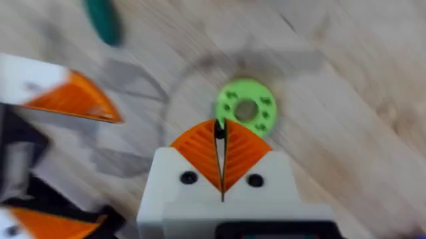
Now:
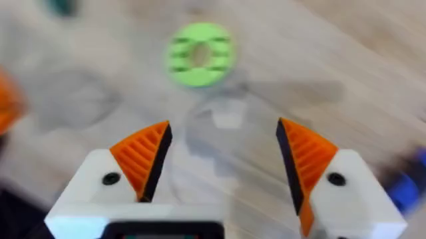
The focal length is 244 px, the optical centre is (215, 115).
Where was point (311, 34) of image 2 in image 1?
[353, 113]
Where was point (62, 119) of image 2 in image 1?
[104, 138]
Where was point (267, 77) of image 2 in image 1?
[304, 141]
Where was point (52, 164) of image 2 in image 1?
[85, 176]
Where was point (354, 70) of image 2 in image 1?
[380, 152]
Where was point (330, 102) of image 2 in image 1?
[352, 174]
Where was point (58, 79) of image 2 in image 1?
hidden
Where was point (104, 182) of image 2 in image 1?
on the gripper
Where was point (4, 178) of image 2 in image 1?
[36, 181]
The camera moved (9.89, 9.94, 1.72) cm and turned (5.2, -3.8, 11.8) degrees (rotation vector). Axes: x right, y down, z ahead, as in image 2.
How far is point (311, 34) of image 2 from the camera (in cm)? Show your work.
Same point in image 1: (353, 113)
Lens distortion: small
Without the rotation = (353, 113) rotated by (-5.2, 3.8, -11.8) degrees = (374, 104)
Disparity in y = 104 - 34 = 70 px
Pixels from centre = 104 - 115 = -11 px
Depth = (focal length * move down - pixels from centre * move ahead) / disparity = (244 * 9.94 - (-11) * 1.72) / 70 = (2425.36 - (-18.92)) / 70 = 2444.28 / 70 = 34.9 cm
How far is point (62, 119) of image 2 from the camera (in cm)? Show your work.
Same point in image 1: (104, 138)
Lens distortion: small
Without the rotation = (104, 138) rotated by (-5.2, 3.8, -11.8) degrees = (130, 180)
Disparity in x = 130 - 62 = 68 px
Pixels from centre = 130 - 215 = -85 px
Depth = (focal length * move right - pixels from centre * move ahead) / disparity = (244 * 9.89 - (-85) * 1.72) / 68 = (2413.16 - (-146.2)) / 68 = 2559.36 / 68 = 37.6 cm
